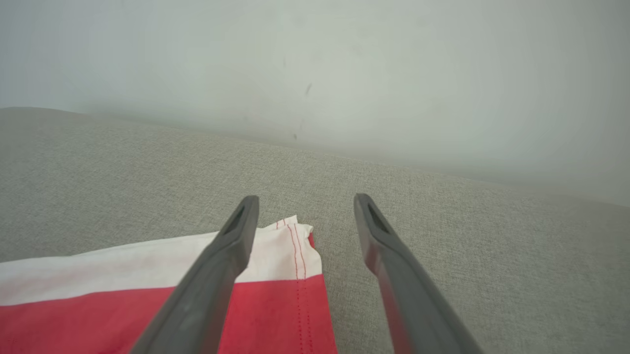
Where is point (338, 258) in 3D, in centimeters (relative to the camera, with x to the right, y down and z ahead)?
(1.5, 4.4, 16.9)

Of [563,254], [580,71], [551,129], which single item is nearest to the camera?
[563,254]

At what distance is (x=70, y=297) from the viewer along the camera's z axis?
5.56 inches

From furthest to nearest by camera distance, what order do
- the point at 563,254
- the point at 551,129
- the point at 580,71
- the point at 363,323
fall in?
the point at 551,129, the point at 580,71, the point at 563,254, the point at 363,323

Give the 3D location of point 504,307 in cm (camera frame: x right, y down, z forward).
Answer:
(11.5, 6.9, 14.4)

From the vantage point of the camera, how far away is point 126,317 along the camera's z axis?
0.136 m

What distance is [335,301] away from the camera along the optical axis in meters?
0.149

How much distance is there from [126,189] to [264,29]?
24.1cm

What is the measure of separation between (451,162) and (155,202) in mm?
368

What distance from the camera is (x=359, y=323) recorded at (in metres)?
0.141

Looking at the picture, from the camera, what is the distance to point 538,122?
274 millimetres

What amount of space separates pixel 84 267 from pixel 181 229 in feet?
0.207

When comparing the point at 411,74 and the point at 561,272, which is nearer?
the point at 561,272

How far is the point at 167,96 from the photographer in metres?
0.417

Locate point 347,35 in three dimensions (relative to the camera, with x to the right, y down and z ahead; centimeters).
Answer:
(3.4, -18.3, 27.2)

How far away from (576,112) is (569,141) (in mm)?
38

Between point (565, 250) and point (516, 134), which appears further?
point (516, 134)

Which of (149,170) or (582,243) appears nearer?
(582,243)

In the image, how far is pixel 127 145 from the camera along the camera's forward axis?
283mm

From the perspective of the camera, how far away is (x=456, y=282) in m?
0.156

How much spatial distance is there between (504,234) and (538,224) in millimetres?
35

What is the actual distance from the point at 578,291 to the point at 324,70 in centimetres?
31.8

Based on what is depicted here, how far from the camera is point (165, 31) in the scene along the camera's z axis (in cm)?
33.1
